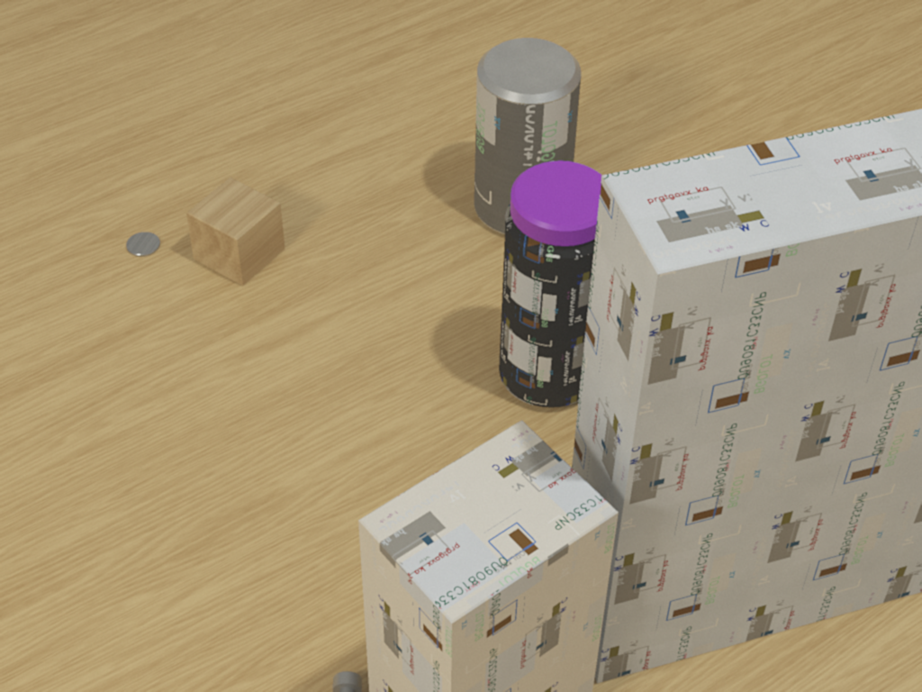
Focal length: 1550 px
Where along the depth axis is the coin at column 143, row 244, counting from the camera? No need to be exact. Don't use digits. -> One hundred four centimetres.
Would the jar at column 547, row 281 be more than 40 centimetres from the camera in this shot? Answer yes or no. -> Yes.
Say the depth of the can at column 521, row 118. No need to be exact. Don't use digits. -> Ninety-seven centimetres.
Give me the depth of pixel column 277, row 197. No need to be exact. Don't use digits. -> One hundred eight centimetres.
